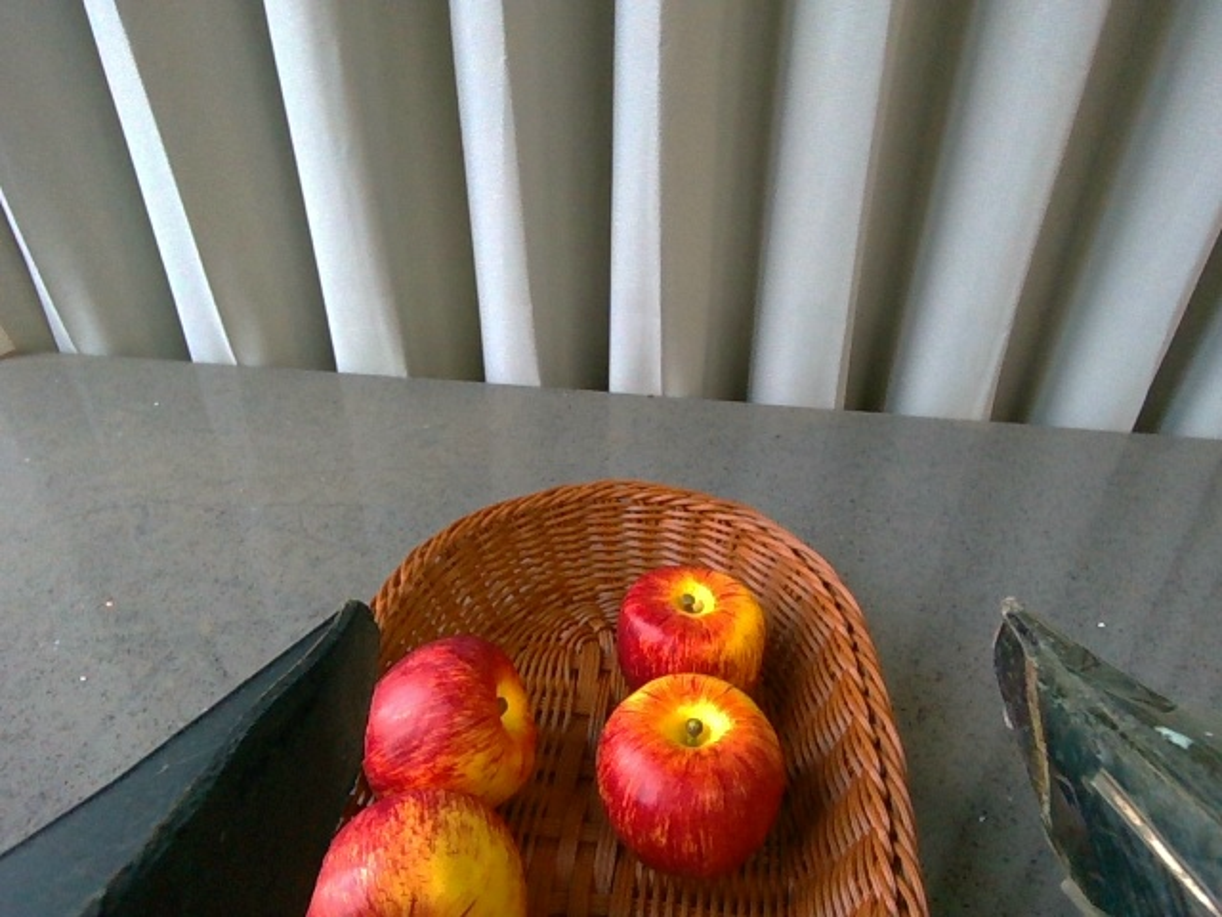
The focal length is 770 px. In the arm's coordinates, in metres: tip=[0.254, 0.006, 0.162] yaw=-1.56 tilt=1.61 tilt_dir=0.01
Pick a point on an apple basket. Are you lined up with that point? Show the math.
Apple basket: at (531, 574)
Going straight down, the gripper lands: below the image
Error right in the image: about -0.047 m
Error up in the image: about 0.279 m
Image right, in the arm's axes = (cos(yaw), sin(yaw)) = (cos(-1.56), sin(-1.56)) = (0.011, -1.000)
Image up, in the arm's axes = (-sin(yaw), cos(yaw)) = (1.000, 0.011)
Move = error right * image right + error up * image up = -0.047 * (0.011, -1.000) + 0.279 * (1.000, 0.011) = (0.278, 0.050) m
Goal = tip + move = (0.254, 0.006) + (0.278, 0.050) = (0.532, 0.056) m
Length of the move = sqrt(0.278^2 + 0.050^2) = 0.282 m
Lined up (within 0.02 m)? 0.282 >= 0.02, so no
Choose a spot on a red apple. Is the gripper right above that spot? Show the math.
Red apple: at (690, 619)
Going straight down, the gripper lands: below the image
Error right in the image: about 0.031 m
Error up in the image: about 0.185 m
Image right, in the arm's axes = (cos(yaw), sin(yaw)) = (cos(-1.56), sin(-1.56)) = (0.011, -1.000)
Image up, in the arm's axes = (-sin(yaw), cos(yaw)) = (1.000, 0.011)
Move = error right * image right + error up * image up = 0.031 * (0.011, -1.000) + 0.185 * (1.000, 0.011) = (0.185, -0.029) m
Goal = tip + move = (0.254, 0.006) + (0.185, -0.029) = (0.439, -0.023) m
Length of the move = sqrt(0.185^2 + (-0.029)^2) = 0.187 m
Lined up (within 0.02 m)? 0.187 >= 0.02, so no
